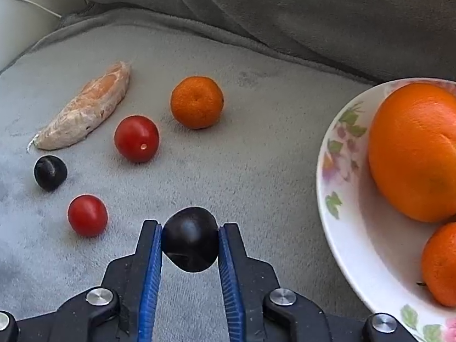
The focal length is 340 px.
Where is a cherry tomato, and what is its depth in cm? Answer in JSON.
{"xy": [136, 138], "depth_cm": 21.8}
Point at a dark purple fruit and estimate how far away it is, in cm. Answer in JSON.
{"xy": [191, 240], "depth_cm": 11.3}
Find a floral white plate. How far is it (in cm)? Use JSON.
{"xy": [377, 245], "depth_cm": 14.0}
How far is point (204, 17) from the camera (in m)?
0.33
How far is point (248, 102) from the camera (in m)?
0.25
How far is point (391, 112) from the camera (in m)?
0.15
